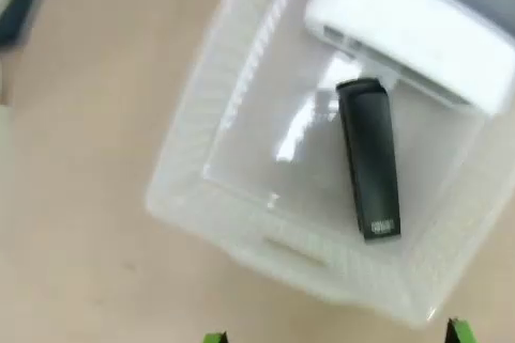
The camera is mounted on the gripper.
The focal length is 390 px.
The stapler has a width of 3.3 centimetres.
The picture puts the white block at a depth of 20.4 centimetres.
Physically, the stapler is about 11.8 centimetres in length.
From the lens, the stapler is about 27.4 centimetres away.
